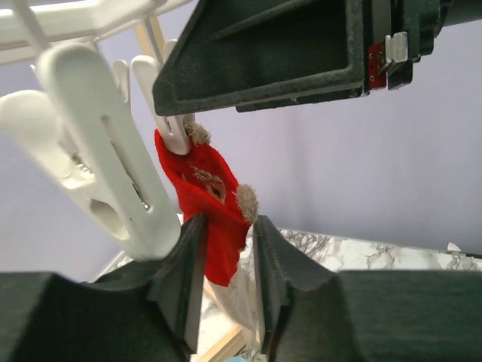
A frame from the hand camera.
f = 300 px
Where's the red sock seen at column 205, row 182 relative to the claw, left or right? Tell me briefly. Left.
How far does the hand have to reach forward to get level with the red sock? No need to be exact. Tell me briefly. Around 9 millimeters forward.
